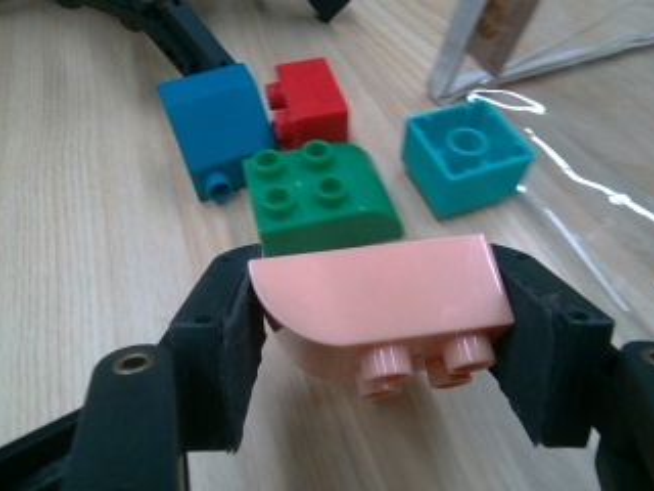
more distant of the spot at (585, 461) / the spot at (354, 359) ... The spot at (585, 461)
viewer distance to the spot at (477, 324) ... 0.08 m
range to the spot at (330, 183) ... 0.14 m
